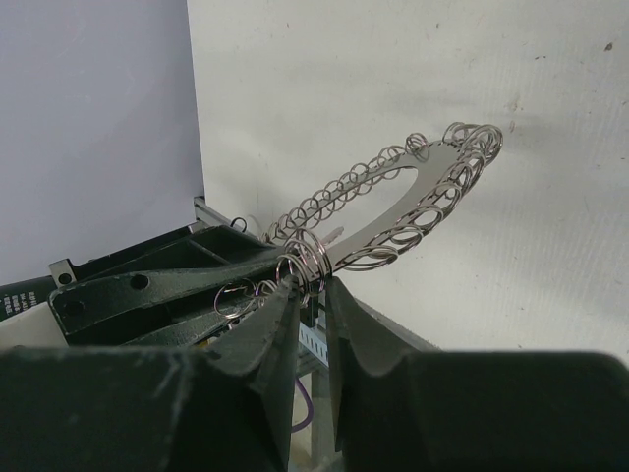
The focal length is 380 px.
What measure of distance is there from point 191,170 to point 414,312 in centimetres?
54.8

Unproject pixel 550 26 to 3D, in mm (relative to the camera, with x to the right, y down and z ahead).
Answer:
(131, -119, 212)

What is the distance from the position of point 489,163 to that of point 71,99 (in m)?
0.624

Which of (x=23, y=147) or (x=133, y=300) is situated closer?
(x=133, y=300)

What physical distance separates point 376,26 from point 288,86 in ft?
0.465

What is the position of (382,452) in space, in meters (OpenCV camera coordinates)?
(0.009, 0.029, 0.051)

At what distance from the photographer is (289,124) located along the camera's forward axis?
44.1 cm

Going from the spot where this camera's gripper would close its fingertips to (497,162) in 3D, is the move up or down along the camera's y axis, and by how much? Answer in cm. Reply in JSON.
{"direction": "up", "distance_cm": 6.8}

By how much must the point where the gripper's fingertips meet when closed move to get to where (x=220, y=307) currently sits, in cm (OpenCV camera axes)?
(-4.7, 1.7, 4.3)

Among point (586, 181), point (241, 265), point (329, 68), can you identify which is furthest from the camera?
point (329, 68)

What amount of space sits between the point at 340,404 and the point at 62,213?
0.701m

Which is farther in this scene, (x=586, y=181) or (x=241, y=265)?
(x=586, y=181)

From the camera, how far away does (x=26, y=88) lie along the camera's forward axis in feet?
1.819

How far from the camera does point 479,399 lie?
0.032 meters

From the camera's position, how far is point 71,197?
632mm

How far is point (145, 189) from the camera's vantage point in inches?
27.49

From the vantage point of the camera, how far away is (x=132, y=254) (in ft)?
0.728

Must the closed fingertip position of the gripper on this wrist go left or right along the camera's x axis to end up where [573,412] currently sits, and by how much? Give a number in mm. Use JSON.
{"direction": "right", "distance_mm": 23}

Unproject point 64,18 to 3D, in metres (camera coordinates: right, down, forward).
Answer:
(-0.368, -0.323, 0.555)

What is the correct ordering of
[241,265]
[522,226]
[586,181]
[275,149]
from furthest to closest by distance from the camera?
[275,149] > [522,226] > [586,181] > [241,265]

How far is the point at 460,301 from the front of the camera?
0.992ft

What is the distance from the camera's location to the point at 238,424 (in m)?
0.053

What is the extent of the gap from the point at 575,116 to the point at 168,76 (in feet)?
2.095

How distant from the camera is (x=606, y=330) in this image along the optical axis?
0.729ft

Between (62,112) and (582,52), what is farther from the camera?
(62,112)

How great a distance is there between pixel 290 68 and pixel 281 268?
0.306m

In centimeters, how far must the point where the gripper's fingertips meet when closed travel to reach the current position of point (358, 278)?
25.7
